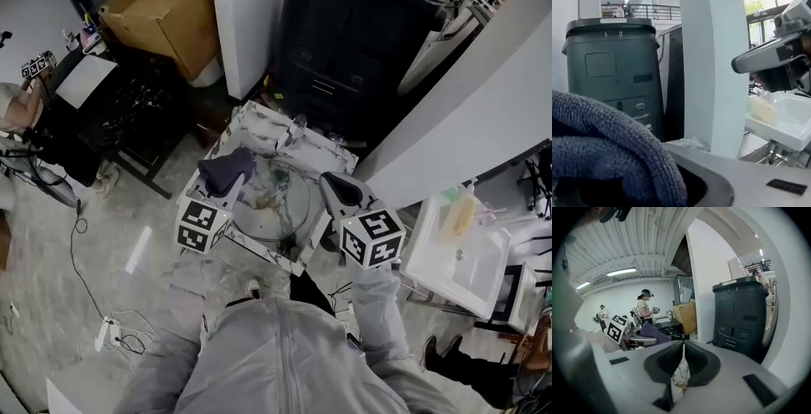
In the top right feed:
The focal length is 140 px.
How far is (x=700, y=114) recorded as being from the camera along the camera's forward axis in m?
0.65

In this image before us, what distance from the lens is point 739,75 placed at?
0.58 meters

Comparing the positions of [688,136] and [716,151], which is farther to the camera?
[688,136]

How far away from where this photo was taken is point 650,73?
73.2 centimetres

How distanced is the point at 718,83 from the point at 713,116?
13.5 cm

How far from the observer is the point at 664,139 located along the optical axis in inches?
37.13

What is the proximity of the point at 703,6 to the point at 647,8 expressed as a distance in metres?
5.08

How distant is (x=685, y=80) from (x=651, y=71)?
0.633 ft

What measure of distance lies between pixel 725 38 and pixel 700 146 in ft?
1.33

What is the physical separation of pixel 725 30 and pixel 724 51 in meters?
0.08

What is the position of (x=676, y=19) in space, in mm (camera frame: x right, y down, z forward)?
(-57, -3126, 4605)

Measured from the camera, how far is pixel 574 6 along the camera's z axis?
2.933 feet

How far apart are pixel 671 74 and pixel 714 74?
561 mm

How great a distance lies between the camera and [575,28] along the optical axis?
0.43 m

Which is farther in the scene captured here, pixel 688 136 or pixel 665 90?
pixel 665 90

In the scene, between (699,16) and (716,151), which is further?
(716,151)

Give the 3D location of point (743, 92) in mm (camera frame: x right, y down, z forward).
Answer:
(273, -39, 617)

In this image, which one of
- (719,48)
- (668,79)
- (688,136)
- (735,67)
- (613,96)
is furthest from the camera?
(668,79)

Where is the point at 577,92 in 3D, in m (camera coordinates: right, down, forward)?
(-0.509, -0.035, 0.554)

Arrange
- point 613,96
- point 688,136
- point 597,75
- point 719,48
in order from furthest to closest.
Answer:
1. point 688,136
2. point 613,96
3. point 597,75
4. point 719,48

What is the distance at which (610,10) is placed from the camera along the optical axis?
378.3 cm

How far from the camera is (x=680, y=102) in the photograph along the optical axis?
96.9 cm

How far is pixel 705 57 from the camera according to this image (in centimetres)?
54.8
